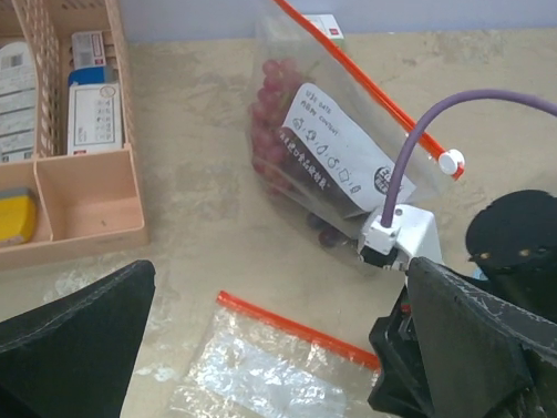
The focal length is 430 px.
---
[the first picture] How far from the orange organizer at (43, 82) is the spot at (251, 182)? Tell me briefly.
Just about 244 mm.

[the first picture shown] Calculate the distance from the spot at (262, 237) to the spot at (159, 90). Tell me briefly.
Roughly 248 mm.

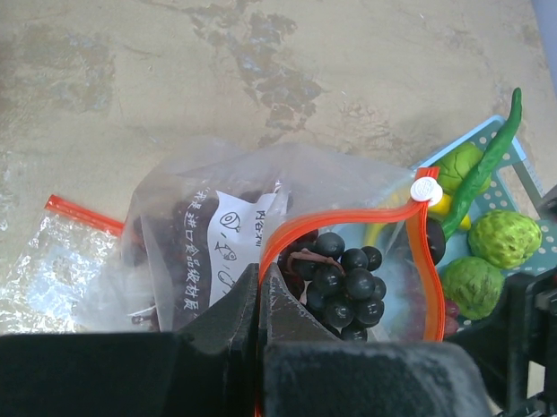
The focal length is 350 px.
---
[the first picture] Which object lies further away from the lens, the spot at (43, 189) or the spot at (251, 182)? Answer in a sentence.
The spot at (251, 182) is deeper.

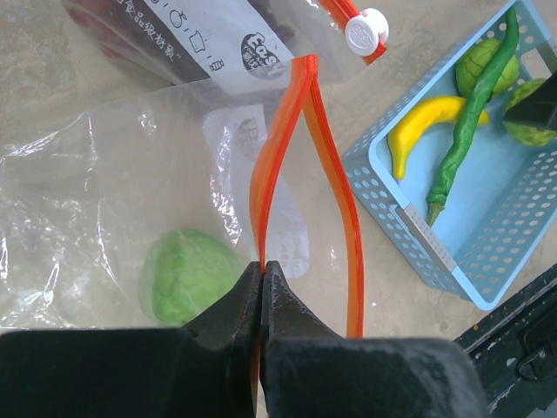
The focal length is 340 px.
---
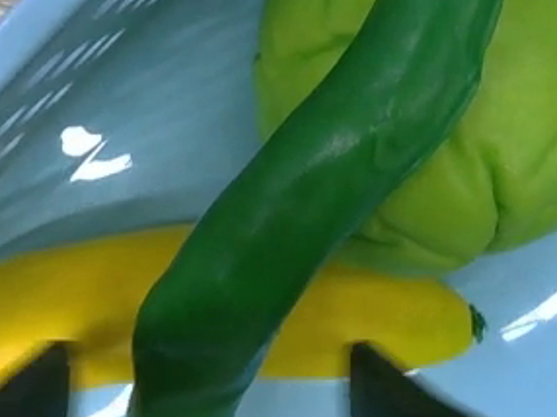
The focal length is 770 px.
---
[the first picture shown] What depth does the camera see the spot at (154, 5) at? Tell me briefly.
Roughly 573 mm from the viewpoint.

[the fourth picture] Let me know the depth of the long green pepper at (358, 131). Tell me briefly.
Maybe 100 mm.

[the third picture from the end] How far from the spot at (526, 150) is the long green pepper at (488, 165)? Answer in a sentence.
They're about 229 mm apart.

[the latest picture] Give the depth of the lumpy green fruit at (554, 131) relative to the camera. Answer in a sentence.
The depth is 116 mm.

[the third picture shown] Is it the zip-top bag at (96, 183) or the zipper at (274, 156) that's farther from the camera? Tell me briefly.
Probably the zip-top bag.

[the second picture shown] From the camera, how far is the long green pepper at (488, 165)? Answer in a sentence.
It's 388 mm away.

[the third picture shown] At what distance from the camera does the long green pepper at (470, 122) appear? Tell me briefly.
Estimated at 378 mm.

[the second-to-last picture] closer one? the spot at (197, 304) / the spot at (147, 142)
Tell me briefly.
Should be the spot at (197, 304).

